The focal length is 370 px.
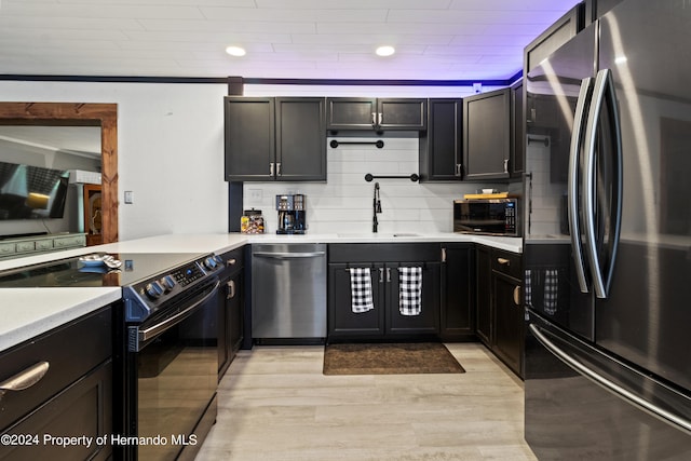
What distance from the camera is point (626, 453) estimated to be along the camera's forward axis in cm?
107

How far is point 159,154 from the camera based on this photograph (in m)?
3.60

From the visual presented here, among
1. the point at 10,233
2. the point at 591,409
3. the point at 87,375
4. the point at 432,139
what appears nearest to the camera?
the point at 87,375

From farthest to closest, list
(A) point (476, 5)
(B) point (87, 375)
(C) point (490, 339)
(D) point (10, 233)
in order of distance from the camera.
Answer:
(D) point (10, 233) → (C) point (490, 339) → (A) point (476, 5) → (B) point (87, 375)

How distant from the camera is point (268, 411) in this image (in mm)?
2082

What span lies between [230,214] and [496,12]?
2730 mm

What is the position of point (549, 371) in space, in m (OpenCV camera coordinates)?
(0.80, 0.56, 1.46)

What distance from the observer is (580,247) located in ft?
3.94

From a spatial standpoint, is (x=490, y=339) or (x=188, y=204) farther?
(x=188, y=204)

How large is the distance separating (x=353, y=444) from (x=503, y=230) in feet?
7.03

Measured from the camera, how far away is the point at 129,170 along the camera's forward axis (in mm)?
3594

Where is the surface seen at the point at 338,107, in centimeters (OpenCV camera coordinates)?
(-6, -111, 334)

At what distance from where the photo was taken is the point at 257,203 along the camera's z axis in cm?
363

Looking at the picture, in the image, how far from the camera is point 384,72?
347 cm

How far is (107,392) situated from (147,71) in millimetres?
3273

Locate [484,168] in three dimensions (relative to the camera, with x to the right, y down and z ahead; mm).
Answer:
(1230, -545, 3293)

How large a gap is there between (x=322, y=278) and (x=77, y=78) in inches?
120

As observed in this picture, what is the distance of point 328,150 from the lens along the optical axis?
3.66m

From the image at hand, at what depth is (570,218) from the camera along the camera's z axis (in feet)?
4.04

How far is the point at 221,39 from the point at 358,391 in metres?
2.67

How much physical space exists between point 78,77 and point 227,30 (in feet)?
6.34

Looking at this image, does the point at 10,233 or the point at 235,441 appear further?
the point at 10,233

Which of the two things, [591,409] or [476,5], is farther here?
[476,5]
